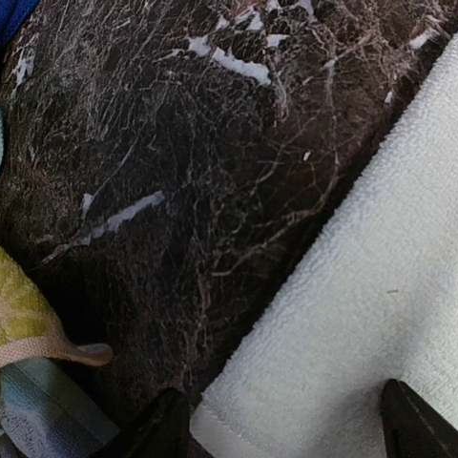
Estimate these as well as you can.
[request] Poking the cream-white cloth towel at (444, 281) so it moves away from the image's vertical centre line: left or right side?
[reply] left
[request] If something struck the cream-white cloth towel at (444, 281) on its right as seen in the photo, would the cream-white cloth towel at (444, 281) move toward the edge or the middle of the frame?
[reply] the middle
